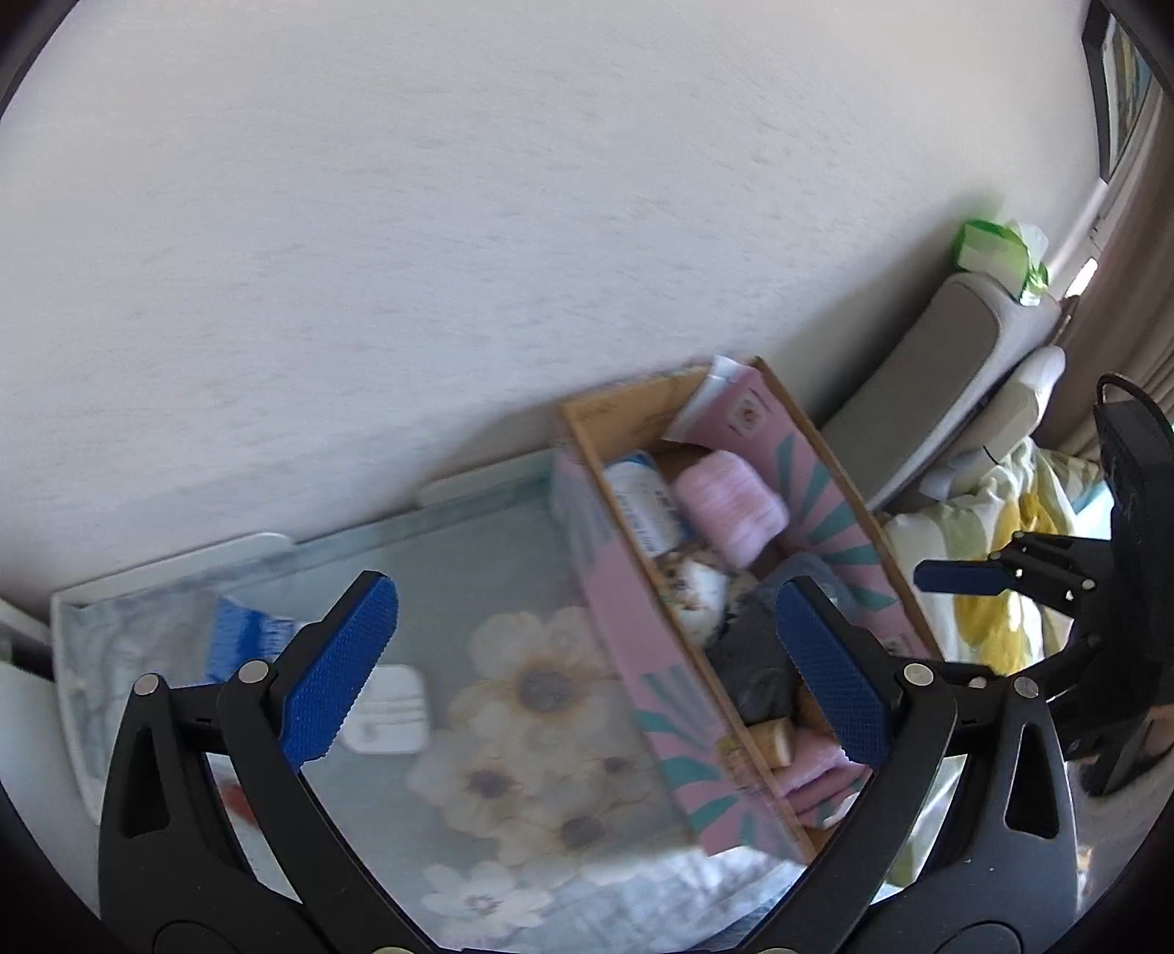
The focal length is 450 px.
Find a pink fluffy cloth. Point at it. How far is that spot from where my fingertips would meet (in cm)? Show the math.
Where the fingertips would meet: at (586, 579), depth ≈ 13.1 cm
Pink fluffy cloth: at (723, 494), depth ≈ 30.7 cm
Forward = object depth − fingertip depth = 30.7 − 13.1 = 17.6 cm
Right of the fingertips ≈ 9.6 cm
Down from the fingertips ≈ -1.1 cm
Total distance = √(forward² + right² + down²) = √(17.6² + 9.6² + (-1.1)²) = 20.1 cm
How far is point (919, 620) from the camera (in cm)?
23.5
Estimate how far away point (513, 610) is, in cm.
30.8
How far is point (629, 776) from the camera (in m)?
0.248
